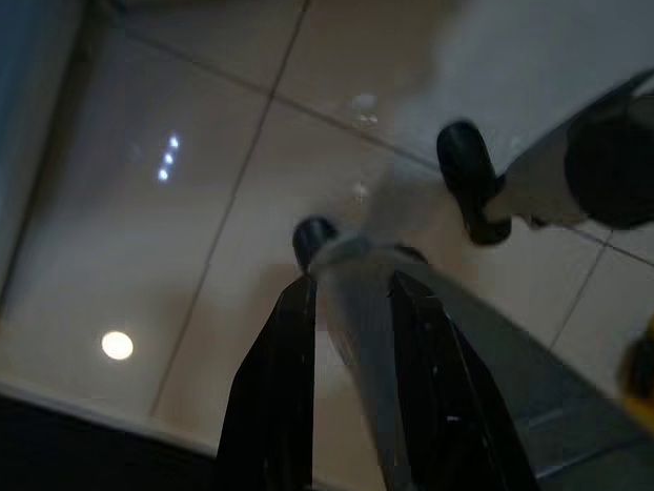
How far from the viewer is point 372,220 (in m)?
0.635

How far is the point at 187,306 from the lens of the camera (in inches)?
25.03

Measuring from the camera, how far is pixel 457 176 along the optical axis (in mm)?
598

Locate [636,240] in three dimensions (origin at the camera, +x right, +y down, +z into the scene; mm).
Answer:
(497, -8, 671)

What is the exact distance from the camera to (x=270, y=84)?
58.6cm

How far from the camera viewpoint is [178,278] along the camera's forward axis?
62.0 centimetres

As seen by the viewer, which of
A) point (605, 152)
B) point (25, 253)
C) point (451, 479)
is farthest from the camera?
point (25, 253)

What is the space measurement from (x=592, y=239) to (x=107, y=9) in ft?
2.518

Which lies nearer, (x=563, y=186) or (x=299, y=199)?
(x=563, y=186)

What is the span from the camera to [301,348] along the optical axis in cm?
8.6

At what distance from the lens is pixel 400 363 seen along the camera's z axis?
0.098m

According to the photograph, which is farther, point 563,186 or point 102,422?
point 102,422

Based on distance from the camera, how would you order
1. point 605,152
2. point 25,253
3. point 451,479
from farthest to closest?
point 25,253 > point 605,152 > point 451,479

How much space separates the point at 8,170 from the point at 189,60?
266 mm

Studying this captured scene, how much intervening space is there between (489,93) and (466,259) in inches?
9.80

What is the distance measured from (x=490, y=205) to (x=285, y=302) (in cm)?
51.0

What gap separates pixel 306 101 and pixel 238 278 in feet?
0.892

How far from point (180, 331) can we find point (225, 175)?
246mm

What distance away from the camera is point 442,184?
0.637 metres

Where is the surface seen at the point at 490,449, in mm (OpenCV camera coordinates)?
(25, 32, 65)

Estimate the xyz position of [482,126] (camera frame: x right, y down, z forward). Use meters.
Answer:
(0.230, -0.176, 0.625)

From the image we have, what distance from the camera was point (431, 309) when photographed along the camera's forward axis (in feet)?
0.304

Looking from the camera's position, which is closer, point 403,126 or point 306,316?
point 306,316
